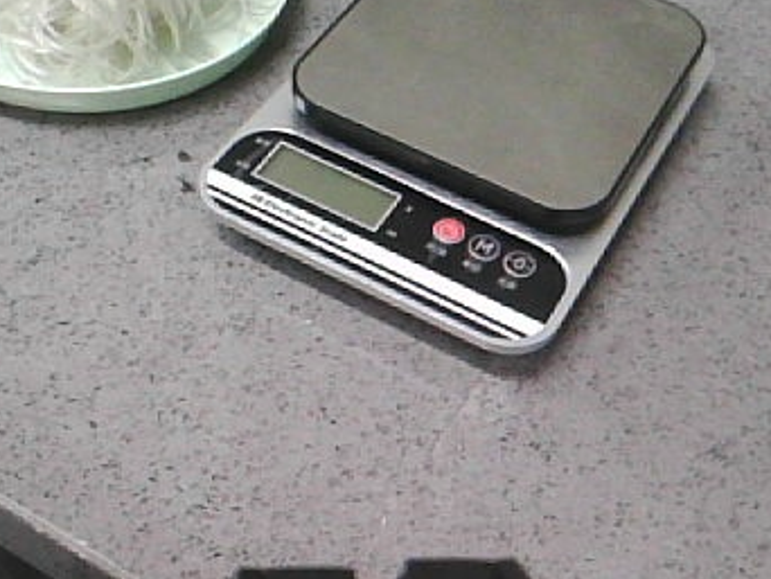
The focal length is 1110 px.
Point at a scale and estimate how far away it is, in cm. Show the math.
Pixel: (454, 156)
Endpoints: (320, 38), (625, 214)
Apparent span = sqrt((625 - 320)^2 + (214 - 38)^2) = 352 px
Real span: about 14.1 cm
Distance = focal length * real span / apparent span = 1110 * 14.1 / 352 = 44.5 cm
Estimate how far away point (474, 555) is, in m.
0.356
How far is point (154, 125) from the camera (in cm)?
46.6
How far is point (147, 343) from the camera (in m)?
0.397
